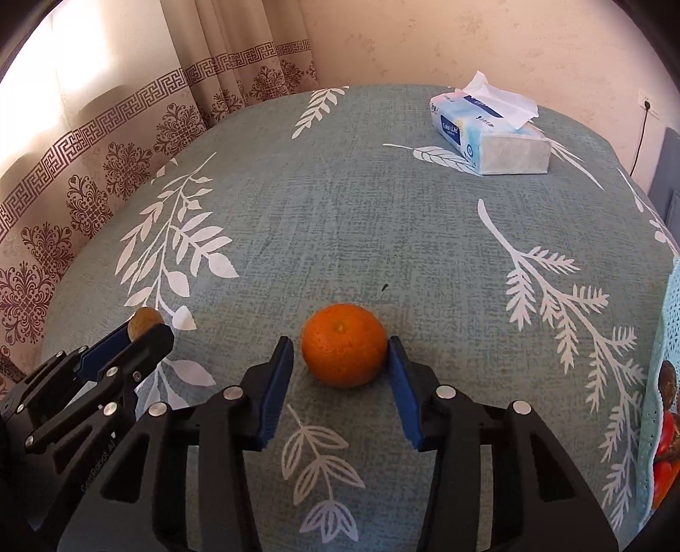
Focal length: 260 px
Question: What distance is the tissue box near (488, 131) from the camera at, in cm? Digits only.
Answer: 16.8

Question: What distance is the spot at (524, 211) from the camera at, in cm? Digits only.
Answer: 16.5

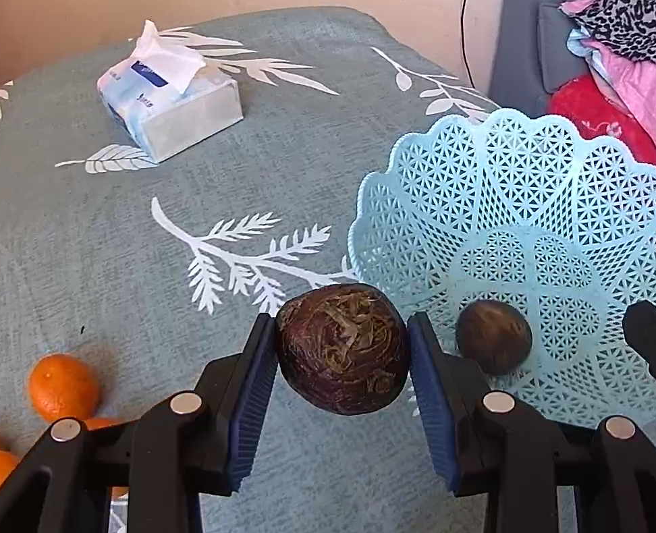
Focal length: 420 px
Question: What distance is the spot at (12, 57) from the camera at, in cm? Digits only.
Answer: 75.7

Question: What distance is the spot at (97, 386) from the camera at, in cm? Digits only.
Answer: 18.9

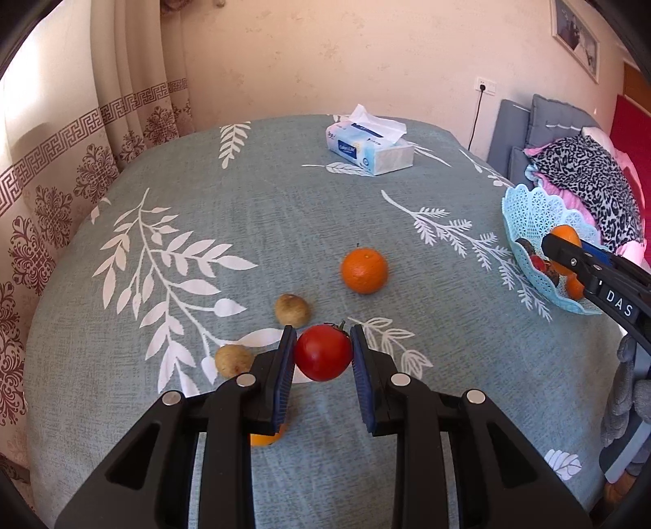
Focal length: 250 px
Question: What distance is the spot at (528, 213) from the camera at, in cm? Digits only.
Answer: 27.1

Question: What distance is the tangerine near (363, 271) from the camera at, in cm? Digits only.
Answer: 19.9

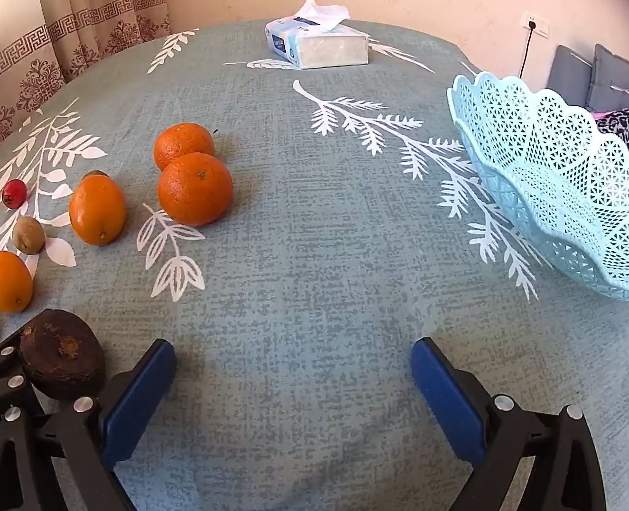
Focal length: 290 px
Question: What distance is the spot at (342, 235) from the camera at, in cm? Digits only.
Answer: 14.5

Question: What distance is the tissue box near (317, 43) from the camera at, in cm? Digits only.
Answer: 26.2

